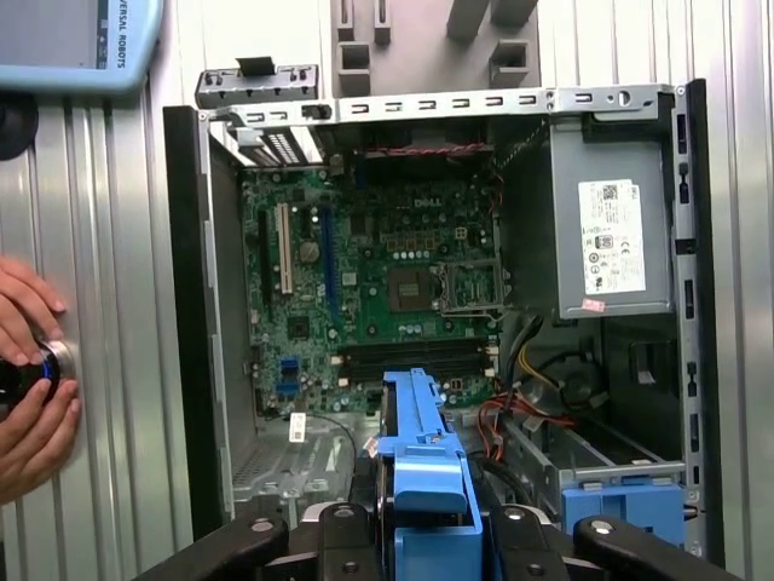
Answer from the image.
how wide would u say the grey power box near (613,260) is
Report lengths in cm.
Something like 7.7 cm.
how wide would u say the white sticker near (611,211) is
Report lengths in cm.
Something like 4.1 cm.
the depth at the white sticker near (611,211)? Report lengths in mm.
Looks like 329 mm.
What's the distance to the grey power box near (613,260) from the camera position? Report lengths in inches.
Estimated at 13.0 in.
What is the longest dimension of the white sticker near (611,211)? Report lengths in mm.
I'd say 76 mm.
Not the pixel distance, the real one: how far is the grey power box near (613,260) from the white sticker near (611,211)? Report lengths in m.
Estimated: 0.034 m.
